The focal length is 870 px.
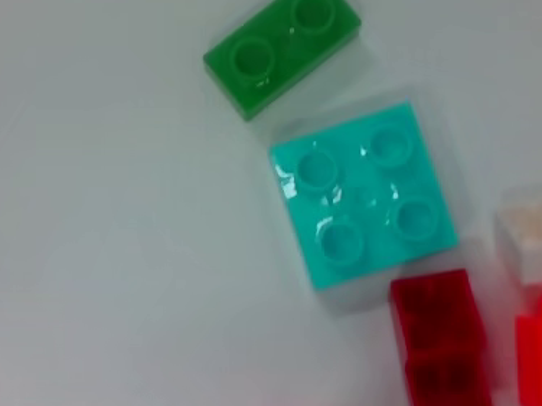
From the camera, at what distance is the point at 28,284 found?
7.36 inches

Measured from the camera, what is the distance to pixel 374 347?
188mm

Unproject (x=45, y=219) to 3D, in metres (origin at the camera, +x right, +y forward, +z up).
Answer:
(-0.049, 0.188, -0.004)

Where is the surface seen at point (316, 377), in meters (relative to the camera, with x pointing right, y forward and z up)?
(0.009, 0.187, -0.037)

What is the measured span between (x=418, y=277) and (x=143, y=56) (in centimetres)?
7.6

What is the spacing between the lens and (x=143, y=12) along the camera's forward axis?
0.628 feet

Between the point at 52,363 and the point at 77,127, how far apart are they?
0.051 m

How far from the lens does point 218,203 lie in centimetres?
18.9

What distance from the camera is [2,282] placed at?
0.187 m

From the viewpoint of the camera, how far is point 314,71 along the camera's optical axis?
191 millimetres

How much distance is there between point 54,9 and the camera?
0.191 metres

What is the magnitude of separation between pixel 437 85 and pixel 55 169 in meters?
0.085

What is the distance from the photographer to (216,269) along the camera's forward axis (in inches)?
7.40

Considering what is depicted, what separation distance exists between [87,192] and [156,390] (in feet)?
0.148

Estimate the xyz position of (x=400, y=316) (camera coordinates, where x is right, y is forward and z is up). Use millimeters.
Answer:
(26, 179, -23)

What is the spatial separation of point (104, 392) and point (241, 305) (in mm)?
34

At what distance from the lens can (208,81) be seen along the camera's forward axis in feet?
0.626
